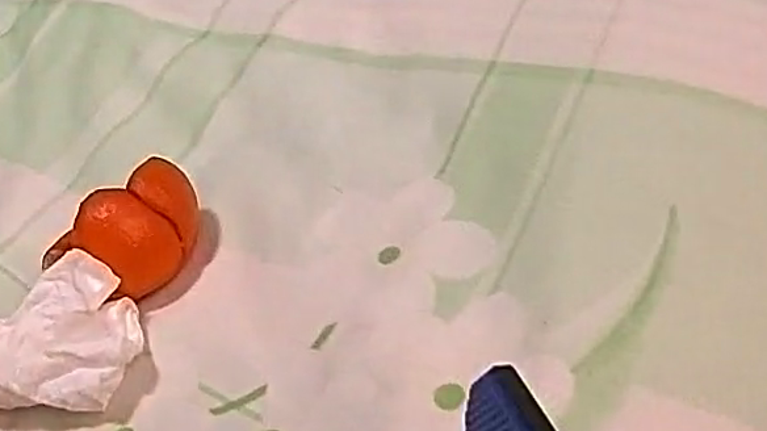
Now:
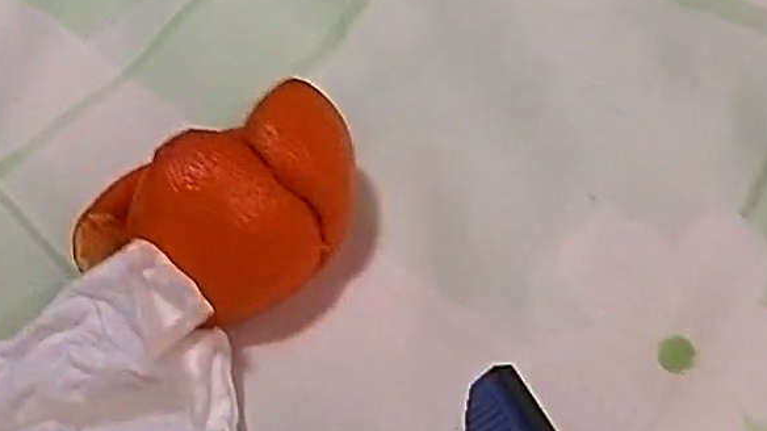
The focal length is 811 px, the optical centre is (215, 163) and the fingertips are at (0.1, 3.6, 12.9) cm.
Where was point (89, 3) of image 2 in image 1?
[41, 151]
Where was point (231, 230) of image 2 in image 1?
[126, 238]
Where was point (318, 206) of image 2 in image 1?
[173, 220]
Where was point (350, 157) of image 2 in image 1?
[193, 196]
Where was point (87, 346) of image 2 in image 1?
[52, 305]
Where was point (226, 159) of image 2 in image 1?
[118, 201]
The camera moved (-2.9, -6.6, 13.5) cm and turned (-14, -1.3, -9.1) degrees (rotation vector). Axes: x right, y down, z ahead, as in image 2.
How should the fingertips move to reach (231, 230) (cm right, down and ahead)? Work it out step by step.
Match in image 1: (126, 238)
Lens distortion: small
Corrected for the turn = (126, 238) rotated by (14, 1.3, 9.1) degrees = (149, 26)
Disparity in y = 26 - 230 = -204 px
Pixels from centre = 26 - 163 = -137 px
Depth = (focal length * move down - pixels from centre * move ahead) / disparity = (811 * (-6.6) - (-137) * 13.5) / (-204) = (-5352.6 - (-1849.5)) / (-204) = -3503.1 / (-204) = 17.2 cm
Right of the camera = (x - centre x) * depth / focal length = (231 - 215) * 17.2 / 811 = 0.3 cm
Down from the camera = (y - centre y) * depth / focal length = (230 - 163) * 17.2 / 811 = 1.4 cm
From the fingertips = (right, down, depth) - fingertips = (0.3, 1.4, 17.2) - (0.1, 3.6, 12.9) = (0.2, -2.2, 4.3) cm
Between the fingers? no
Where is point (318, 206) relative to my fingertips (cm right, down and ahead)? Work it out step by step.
Match in image 1: (173, 220)
Lens distortion: small
Corrected for the turn = (173, 220) rotated by (14, 1.3, 9.1) degrees = (198, 15)
Disparity in y = 15 - 206 = -191 px
Pixels from centre = 15 - 163 = -148 px
Depth = (focal length * move down - pixels from centre * move ahead) / disparity = (811 * (-6.6) - (-148) * 13.5) / (-191) = (-5352.6 - (-1998)) / (-191) = -3354.6 / (-191) = 17.6 cm
Right of the camera = (x - centre x) * depth / focal length = (318 - 215) * 17.6 / 811 = 2.2 cm
Down from the camera = (y - centre y) * depth / focal length = (206 - 163) * 17.6 / 811 = 0.9 cm
From the fingertips = (right, down, depth) - fingertips = (2.2, 0.9, 17.6) - (0.1, 3.6, 12.9) = (2.1, -2.7, 4.7) cm
Between the fingers? no
